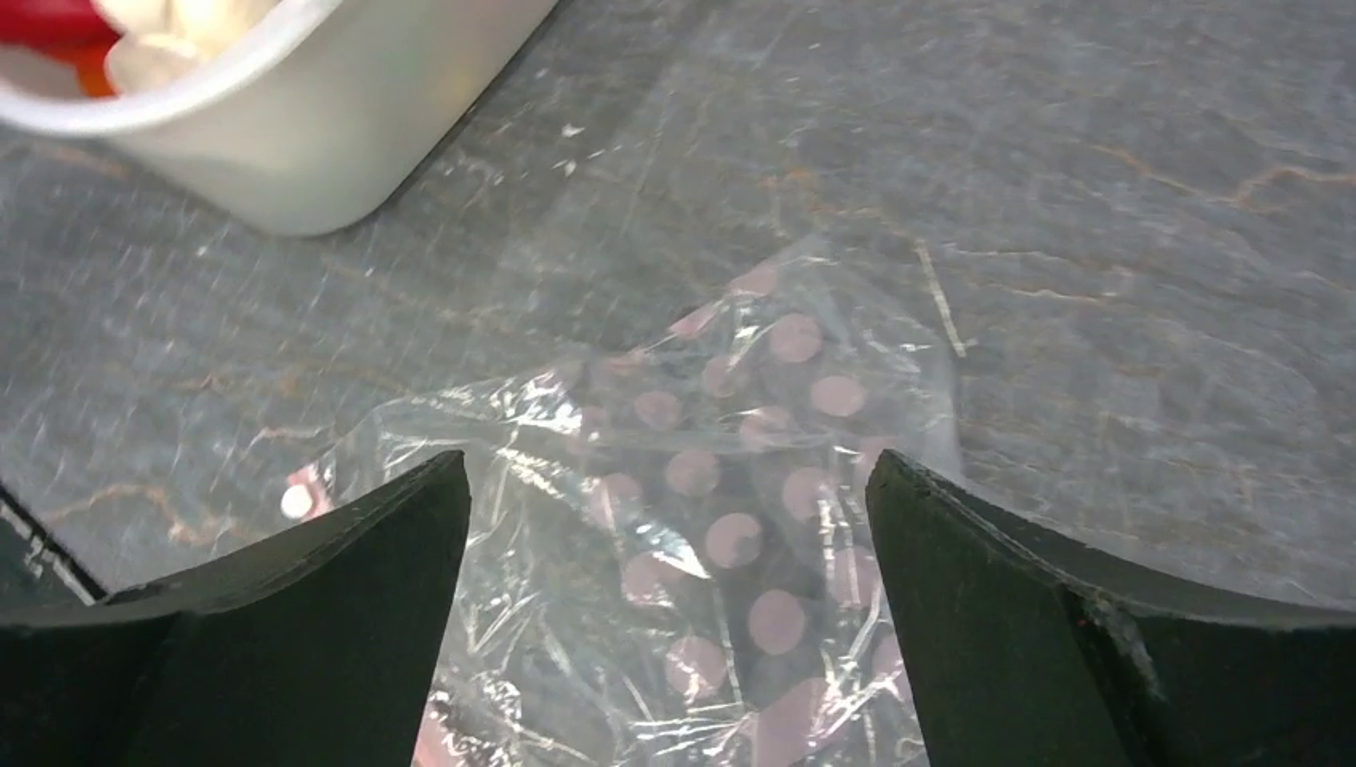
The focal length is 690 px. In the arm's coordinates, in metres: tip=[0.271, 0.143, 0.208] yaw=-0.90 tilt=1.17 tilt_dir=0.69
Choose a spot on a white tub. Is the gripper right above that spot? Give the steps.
White tub: pixel (298, 127)
Spot straight below the gripper: (691, 531)
Gap right in the picture ≈ -0.169 m
Gap up in the picture ≈ 0.167 m
Picture right, in the arm's axes = (cos(yaw), sin(yaw)) = (cos(-0.90), sin(-0.90)) = (0.622, -0.783)
Picture up, in the arm's axes = (-sin(yaw), cos(yaw)) = (0.783, 0.622)
Move = gap right × picture right + gap up × picture up = -0.169 × (0.622, -0.783) + 0.167 × (0.783, 0.622) = (0.026, 0.236) m
Goal = tip + move = (0.271, 0.143) + (0.026, 0.236) = (0.297, 0.379) m
Length of the move = √(0.026² + 0.236²) = 0.237 m
Lined up (within 0.02 m)? 0.237 ≥ 0.02, so no
